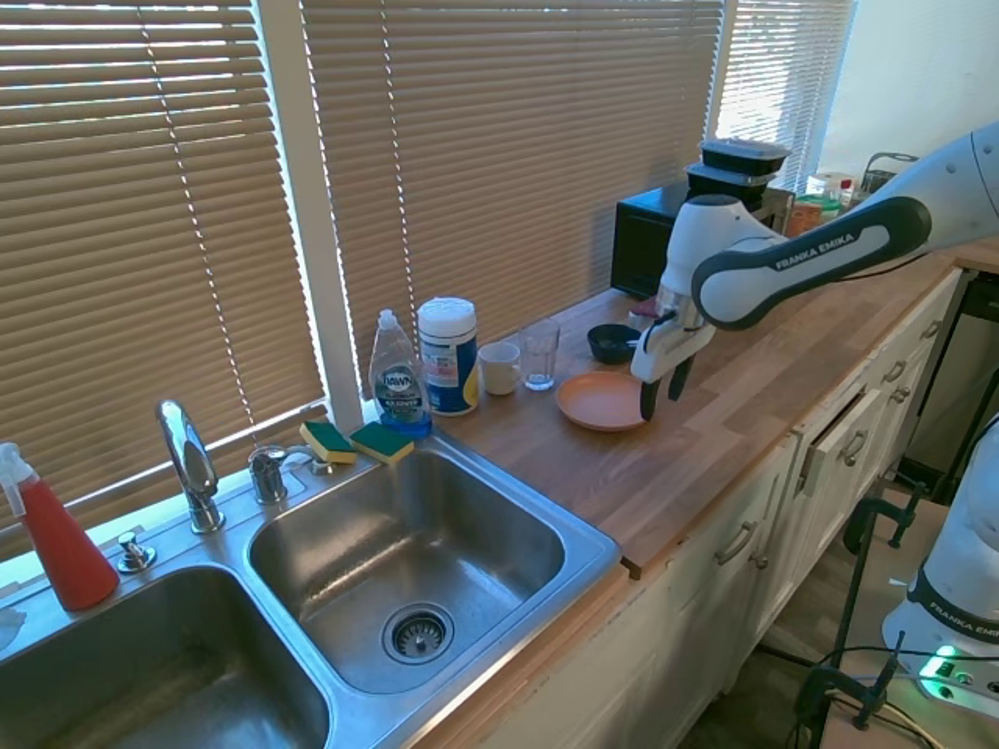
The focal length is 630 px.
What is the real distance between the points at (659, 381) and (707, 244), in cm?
22.3
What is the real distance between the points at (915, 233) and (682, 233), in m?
0.276
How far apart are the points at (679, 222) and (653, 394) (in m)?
0.260
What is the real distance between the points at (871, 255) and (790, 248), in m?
0.080
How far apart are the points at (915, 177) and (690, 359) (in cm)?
42.3
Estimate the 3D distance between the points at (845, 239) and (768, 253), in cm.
7.9
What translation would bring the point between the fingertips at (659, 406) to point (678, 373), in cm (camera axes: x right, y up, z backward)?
3.1, 5.4, 0.1
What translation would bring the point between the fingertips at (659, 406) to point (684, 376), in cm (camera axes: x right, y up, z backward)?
3.9, 4.9, 0.6
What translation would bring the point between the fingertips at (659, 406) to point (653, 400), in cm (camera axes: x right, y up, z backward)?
-2.6, 1.3, 6.4
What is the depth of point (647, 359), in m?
0.893
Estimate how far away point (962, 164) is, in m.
0.627
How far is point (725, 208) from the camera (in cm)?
81.5
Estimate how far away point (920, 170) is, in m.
0.653
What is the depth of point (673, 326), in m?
0.904
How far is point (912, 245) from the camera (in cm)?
64.8
